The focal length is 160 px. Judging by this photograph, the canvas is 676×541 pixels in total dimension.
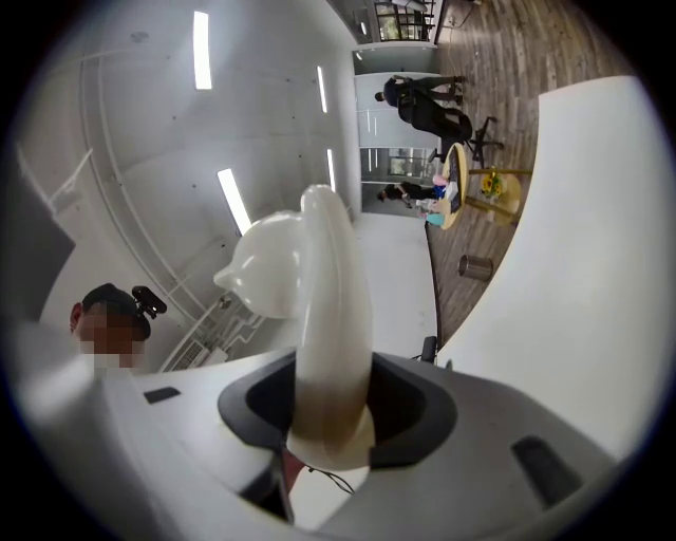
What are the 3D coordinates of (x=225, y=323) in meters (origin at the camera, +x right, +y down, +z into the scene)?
(-1.704, 0.862, 2.072)

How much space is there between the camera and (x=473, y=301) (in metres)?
1.466

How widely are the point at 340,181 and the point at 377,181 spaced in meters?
1.267

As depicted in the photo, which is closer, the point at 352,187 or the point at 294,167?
the point at 294,167

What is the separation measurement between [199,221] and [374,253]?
3688 millimetres

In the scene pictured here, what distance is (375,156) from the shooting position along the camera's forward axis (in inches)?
165.42

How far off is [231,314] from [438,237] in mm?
4477

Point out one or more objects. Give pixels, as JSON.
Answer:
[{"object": "soap dish", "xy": [330, 296]}]

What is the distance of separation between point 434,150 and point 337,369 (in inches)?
83.80

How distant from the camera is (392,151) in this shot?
3.916 m

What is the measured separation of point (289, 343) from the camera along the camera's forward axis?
239.7 cm

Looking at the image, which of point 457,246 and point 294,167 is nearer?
point 457,246

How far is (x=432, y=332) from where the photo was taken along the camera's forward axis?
2.265 m

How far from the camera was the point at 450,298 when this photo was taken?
2.153 meters

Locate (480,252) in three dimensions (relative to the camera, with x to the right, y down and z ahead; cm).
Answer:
(169.4, -18.8, 148.2)

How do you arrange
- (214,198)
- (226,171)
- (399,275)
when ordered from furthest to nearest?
(399,275)
(214,198)
(226,171)

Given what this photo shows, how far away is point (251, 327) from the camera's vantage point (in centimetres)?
213.6

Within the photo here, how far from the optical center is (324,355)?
70 millimetres
